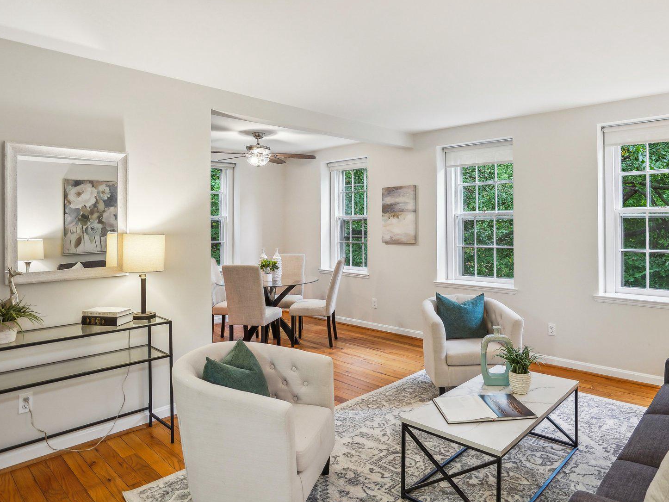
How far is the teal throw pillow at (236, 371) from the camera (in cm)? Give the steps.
Edges: (202, 377), (265, 377)
True size ≈ 28.8 cm
Size in the image = 265 − 202 = 63 px
Focal length ≈ 470 px
Distance = focal length × true size ÷ size in the image = 470 × 28.8 ÷ 63 = 214.9 cm
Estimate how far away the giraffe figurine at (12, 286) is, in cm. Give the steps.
Edges: (13, 269), (10, 304)
True size ≈ 19.0 cm
Size in the image = √((13 − 10)² + (304 − 269)²) = 35 px
Distance = focal length × true size ÷ size in the image = 470 × 19.0 ÷ 35 = 255.1 cm
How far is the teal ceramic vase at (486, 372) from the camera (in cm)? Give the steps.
Edges: (498, 325), (494, 385)
True size ≈ 33.6 cm
Size in the image = √((498 − 494)² + (385 − 325)²) = 60 px
Distance = focal length × true size ÷ size in the image = 470 × 33.6 ÷ 60 = 263.2 cm
